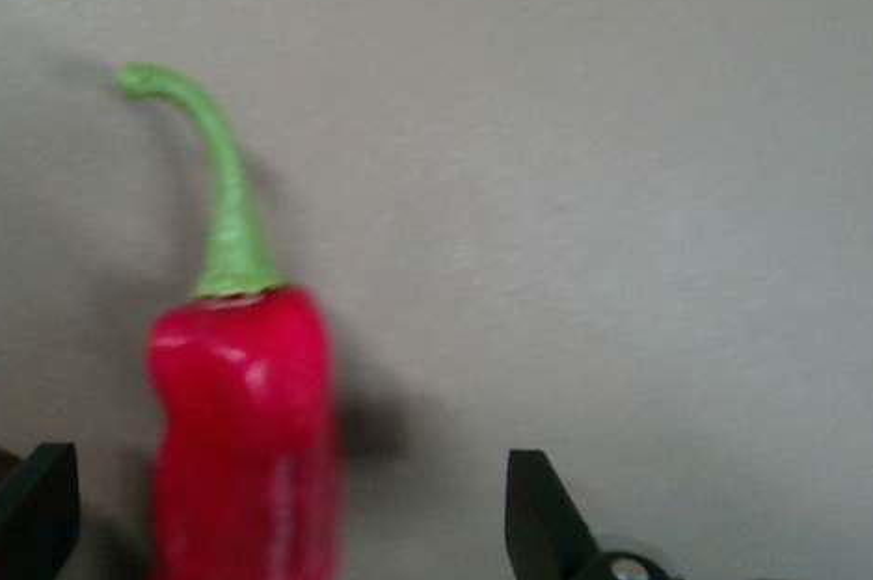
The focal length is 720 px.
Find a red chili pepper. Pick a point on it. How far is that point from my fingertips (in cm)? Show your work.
Where the fingertips would meet: at (295, 490), depth ≈ 16.4 cm
Red chili pepper: at (246, 474), depth ≈ 12.8 cm
Ahead = object depth - fingertip depth = 12.8 - 16.4 = -3.6 cm
Right of the fingertips ≈ -0.6 cm
Down from the fingertips ≈ -1.7 cm
Total distance = sqrt(ahead^2 + right^2 + down^2) = sqrt((-3.6)^2 + (-0.6)^2 + (-1.7)^2) = 4.0 cm
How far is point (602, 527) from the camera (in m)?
0.18
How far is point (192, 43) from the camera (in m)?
0.17
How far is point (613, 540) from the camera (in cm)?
18.1
